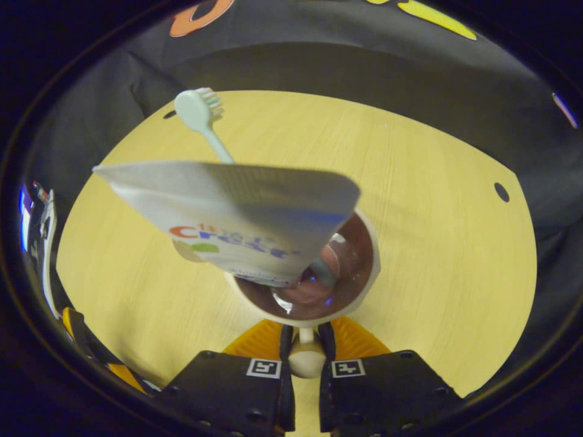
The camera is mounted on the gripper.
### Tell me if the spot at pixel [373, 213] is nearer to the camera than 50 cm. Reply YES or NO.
YES

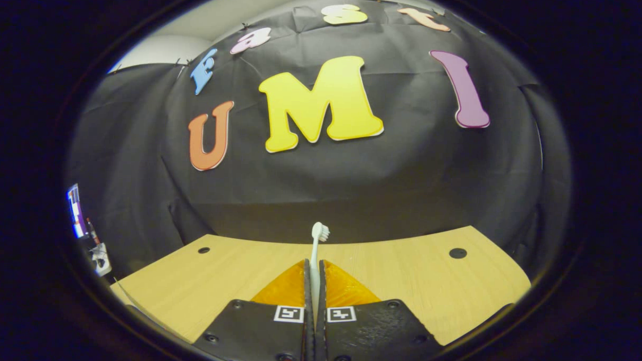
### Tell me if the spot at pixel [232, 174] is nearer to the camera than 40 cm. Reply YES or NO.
NO

